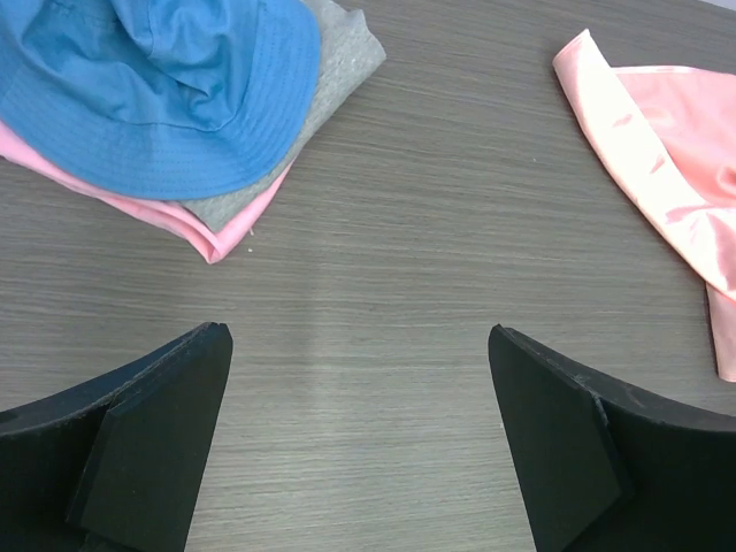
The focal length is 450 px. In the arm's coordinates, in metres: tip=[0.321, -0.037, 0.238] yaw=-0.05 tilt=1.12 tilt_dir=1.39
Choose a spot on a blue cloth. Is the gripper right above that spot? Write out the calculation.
Blue cloth: pixel (151, 81)
Going straight down, the gripper lands at: (286, 363)
Gap right in the image ≈ -0.107 m
Gap up in the image ≈ 0.187 m
Image right, in the arm's axes = (cos(yaw), sin(yaw)) = (cos(-0.05), sin(-0.05)) = (0.999, -0.050)
Image up, in the arm's axes = (-sin(yaw), cos(yaw)) = (0.050, 0.999)
Move = gap right · image right + gap up · image up = -0.107 · (0.999, -0.050) + 0.187 · (0.050, 0.999) = (-0.098, 0.192) m
Goal = tip + move = (0.321, -0.037) + (-0.098, 0.192) = (0.223, 0.155) m
Length of the move = √((-0.098)² + 0.192²) = 0.216 m
Lined up (within 0.02 m)? 0.216 ≥ 0.02, so no
